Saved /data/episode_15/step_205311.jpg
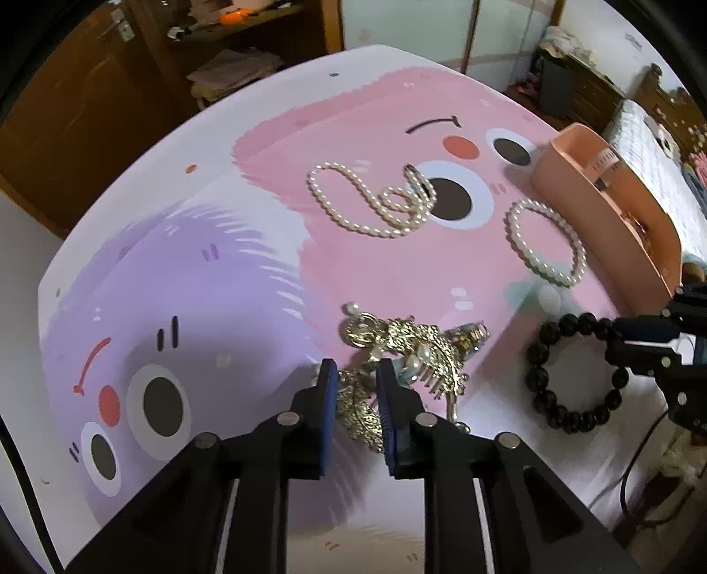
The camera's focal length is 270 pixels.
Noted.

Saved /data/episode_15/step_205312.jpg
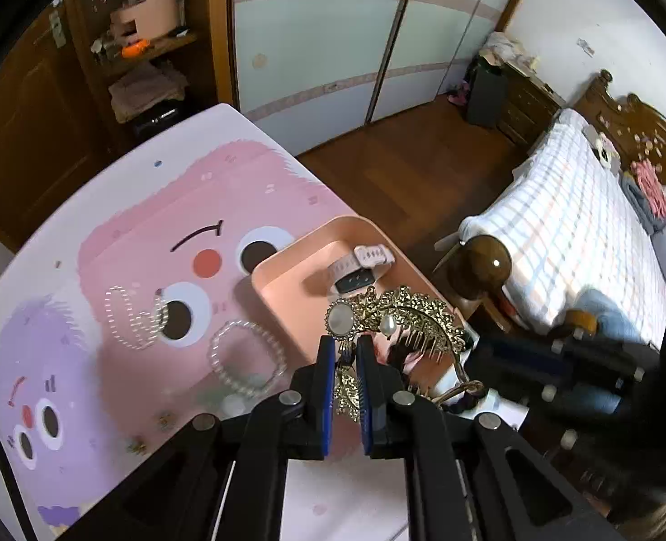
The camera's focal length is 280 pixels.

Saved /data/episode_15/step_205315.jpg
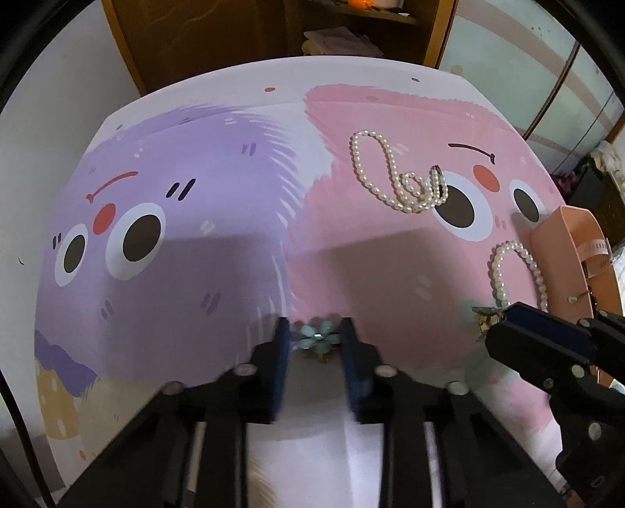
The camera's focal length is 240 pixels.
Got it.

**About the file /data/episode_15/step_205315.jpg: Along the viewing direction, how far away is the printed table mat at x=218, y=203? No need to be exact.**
16 centimeters, roughly.

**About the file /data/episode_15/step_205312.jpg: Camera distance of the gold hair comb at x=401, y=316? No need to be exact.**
Close to 12 centimeters.

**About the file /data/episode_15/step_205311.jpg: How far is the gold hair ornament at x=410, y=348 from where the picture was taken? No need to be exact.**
It's about 14 centimeters away.

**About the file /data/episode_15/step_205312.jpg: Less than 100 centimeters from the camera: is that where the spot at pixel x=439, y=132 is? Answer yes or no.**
No.

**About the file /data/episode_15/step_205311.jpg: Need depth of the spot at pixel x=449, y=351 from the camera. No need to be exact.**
I'd estimate 14 centimeters.

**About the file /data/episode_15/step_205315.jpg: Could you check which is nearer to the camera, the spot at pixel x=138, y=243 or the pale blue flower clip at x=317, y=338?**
The pale blue flower clip at x=317, y=338 is closer to the camera.

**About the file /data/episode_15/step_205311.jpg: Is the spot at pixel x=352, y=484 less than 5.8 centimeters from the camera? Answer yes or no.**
No.

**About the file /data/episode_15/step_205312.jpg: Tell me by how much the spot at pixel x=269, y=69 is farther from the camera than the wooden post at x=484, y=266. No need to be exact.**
It's 27 centimeters farther away.

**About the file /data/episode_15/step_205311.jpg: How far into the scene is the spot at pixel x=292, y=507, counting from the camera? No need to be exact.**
It's 12 centimeters away.

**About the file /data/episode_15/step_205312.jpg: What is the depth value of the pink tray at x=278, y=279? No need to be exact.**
That's 28 centimeters.

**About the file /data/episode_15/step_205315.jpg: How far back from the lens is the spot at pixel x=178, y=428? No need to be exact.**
It's roughly 5 centimeters from the lens.

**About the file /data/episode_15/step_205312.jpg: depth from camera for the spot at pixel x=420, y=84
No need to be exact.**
It's 138 centimeters away.

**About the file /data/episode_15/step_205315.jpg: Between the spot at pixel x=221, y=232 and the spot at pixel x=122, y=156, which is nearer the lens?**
That's the spot at pixel x=221, y=232.

